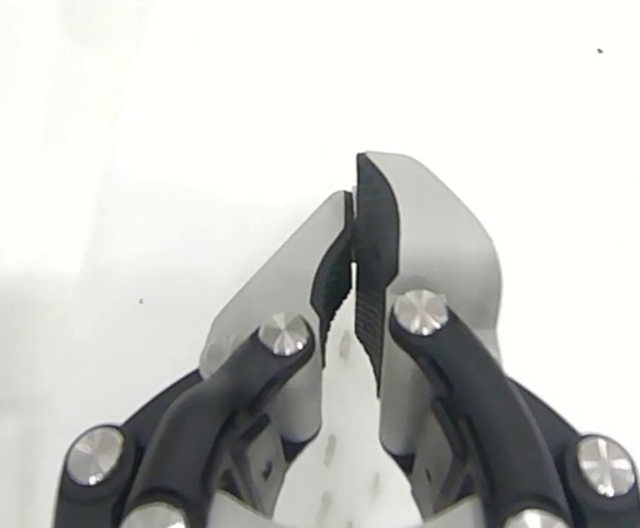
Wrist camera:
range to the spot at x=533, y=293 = 19 cm
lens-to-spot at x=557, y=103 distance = 20 cm
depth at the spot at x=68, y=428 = 16 cm
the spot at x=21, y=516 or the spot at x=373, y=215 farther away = The spot at x=21, y=516
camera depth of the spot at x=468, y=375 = 8 cm
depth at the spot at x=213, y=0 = 18 cm
